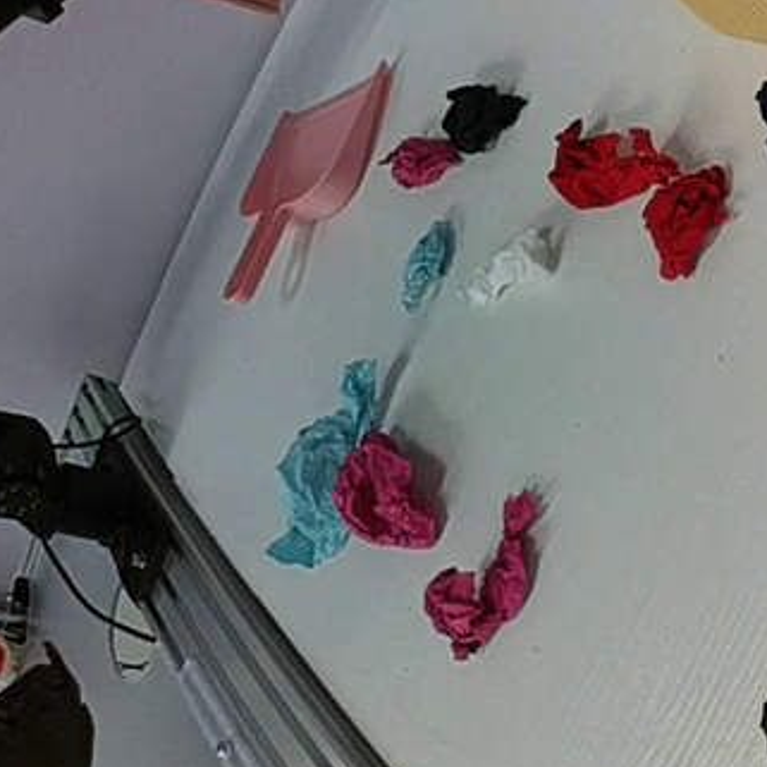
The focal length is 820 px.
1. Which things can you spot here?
There are crumpled pieces in red, black, white, light blue and magenta, a pink dustpan, a metal rail, and some black equipment with cables.
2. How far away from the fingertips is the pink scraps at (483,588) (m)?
0.295 meters.
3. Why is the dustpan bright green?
It isn't green; it's pink.
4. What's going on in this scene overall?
Several crumpled pieces of colorful material are scattered across a pale, flat surface, with a scoop-like tool lying near one edge. Metal rails and dark equipment with cables sit in the lower left. It looks like a setup for a tidying or sorting task.
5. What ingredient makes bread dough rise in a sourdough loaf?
A sourdough starter with wild yeast
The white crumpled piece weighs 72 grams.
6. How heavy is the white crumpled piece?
72 grams
